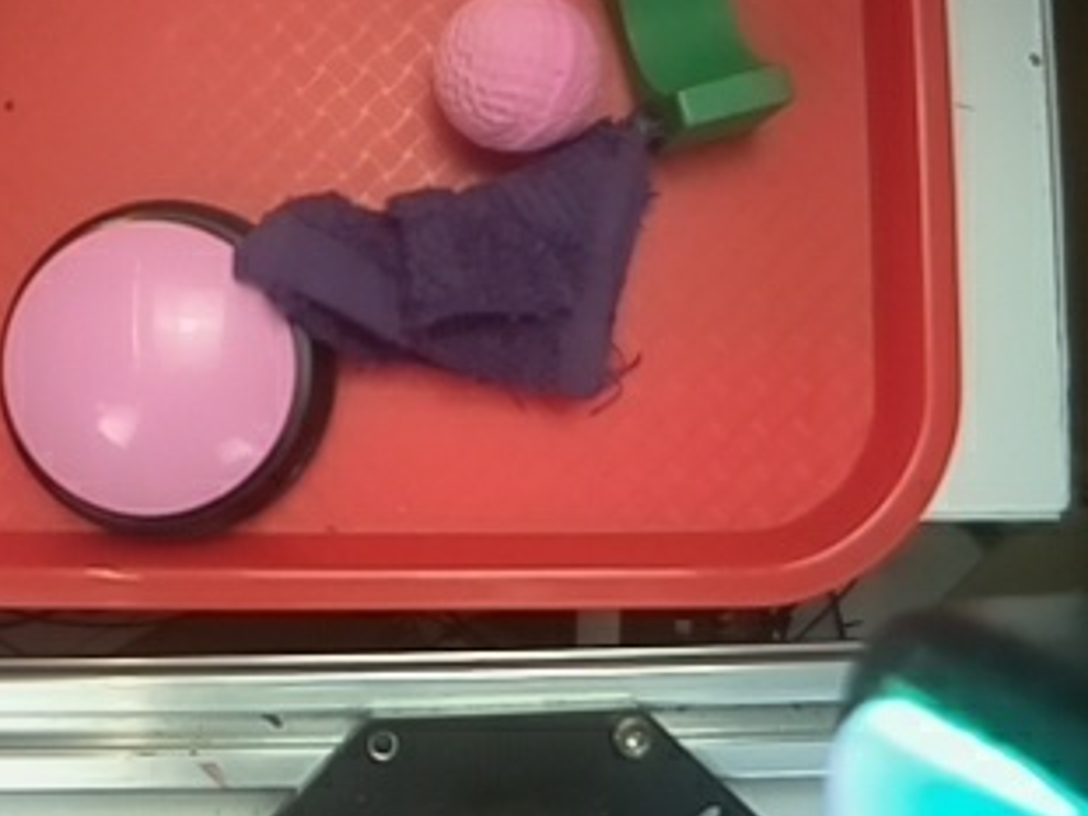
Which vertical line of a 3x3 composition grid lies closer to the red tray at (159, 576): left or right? Left.
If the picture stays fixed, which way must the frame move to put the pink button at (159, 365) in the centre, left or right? Left.
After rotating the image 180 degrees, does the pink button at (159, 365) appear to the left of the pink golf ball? No.
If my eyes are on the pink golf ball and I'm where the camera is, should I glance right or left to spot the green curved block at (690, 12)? Right.
